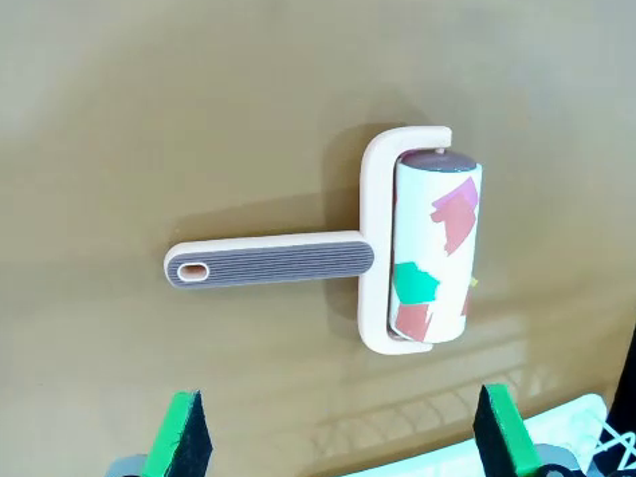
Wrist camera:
| range to the lint roller @ (416, 251) | 25.0 cm |
| viewer distance to the table @ (108, 110) | 23.0 cm |
| d(the lint roller @ (416, 251), the table @ (108, 110)) | 17.6 cm |
| direct distance the spot at (98, 275)–the spot at (159, 382) | 8.1 cm |
| measured distance the spot at (168, 99) to the spot at (440, 473) | 35.4 cm |
| which farther the spot at (503, 378) or the spot at (98, 275) | the spot at (503, 378) |
